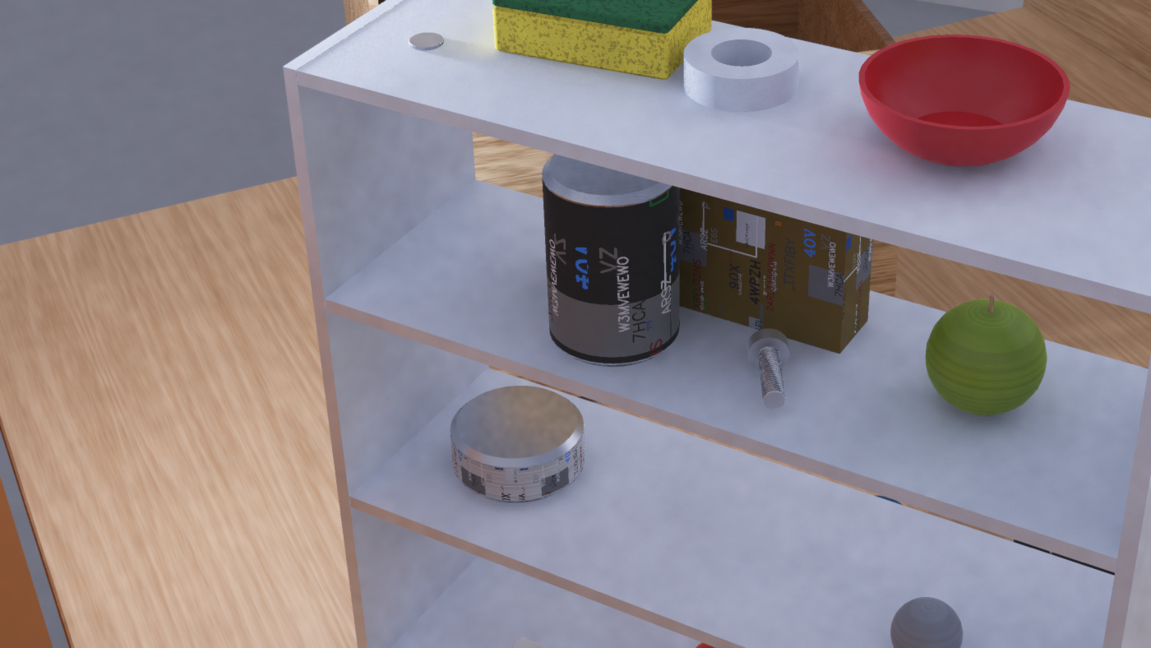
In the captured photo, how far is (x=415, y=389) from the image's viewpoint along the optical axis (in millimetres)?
1261

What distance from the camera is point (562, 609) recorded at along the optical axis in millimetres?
1351

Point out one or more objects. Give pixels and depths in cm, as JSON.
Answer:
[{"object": "bowl", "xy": [963, 97], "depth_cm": 98.9}]

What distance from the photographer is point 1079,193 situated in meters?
0.92

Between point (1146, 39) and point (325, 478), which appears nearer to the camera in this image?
point (325, 478)

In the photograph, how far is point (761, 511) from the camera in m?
1.20

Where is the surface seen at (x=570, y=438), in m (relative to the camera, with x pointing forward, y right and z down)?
(1.211, -0.003, 0.072)

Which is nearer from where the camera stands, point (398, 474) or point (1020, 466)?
point (1020, 466)

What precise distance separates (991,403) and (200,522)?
0.68 m

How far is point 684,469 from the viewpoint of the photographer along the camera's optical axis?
1.24m

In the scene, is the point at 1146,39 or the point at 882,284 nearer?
the point at 882,284

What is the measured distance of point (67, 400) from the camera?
5.224ft

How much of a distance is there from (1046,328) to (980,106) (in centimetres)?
68.6

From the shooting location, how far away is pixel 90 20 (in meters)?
4.20

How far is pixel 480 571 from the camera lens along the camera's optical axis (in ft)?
4.55

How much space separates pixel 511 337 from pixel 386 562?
25.6 cm

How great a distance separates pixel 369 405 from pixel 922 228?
0.44 meters

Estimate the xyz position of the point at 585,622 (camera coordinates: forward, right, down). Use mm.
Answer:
(1340, 7, 207)
